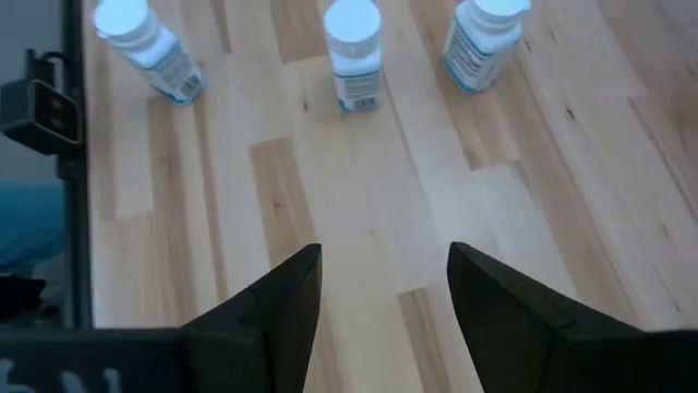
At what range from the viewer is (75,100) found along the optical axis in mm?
327

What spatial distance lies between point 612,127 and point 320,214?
10.19 inches

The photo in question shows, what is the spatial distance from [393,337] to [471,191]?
0.426 feet

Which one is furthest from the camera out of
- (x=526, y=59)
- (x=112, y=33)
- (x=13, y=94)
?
(x=526, y=59)

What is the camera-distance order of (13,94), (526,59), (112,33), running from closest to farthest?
(112,33), (13,94), (526,59)

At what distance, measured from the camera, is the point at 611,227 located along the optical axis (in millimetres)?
275

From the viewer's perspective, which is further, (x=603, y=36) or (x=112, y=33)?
(x=603, y=36)

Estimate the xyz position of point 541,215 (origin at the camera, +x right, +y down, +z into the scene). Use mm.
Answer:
(149, 13, 280)

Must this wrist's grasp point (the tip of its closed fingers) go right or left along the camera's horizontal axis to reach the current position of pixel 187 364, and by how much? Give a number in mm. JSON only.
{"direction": "left", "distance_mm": 28}

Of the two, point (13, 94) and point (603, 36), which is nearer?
point (13, 94)

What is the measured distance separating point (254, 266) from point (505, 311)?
233 millimetres

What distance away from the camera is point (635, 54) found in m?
0.32

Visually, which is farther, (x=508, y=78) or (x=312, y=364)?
(x=508, y=78)

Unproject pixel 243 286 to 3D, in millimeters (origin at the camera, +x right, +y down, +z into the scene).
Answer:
(-84, 67, 273)

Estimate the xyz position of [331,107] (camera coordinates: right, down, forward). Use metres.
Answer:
(-0.020, -0.082, 0.316)

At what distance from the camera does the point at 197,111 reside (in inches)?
12.60

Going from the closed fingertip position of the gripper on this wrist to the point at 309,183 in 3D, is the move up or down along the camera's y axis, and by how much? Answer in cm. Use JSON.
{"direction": "up", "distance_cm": 3.2}

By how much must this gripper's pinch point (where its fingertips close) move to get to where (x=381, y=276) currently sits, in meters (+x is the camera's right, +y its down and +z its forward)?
(0.011, 0.040, 0.162)

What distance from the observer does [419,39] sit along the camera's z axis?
33.4 centimetres

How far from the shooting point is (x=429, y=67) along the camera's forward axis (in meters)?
0.33

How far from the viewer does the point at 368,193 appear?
29.1cm

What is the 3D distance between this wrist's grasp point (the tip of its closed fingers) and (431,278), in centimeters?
17.2

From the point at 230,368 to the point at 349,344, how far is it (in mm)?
228

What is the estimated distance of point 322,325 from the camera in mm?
262

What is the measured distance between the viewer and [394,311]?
0.864 feet

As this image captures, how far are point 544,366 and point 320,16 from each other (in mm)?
359

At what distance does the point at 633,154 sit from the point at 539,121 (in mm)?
79
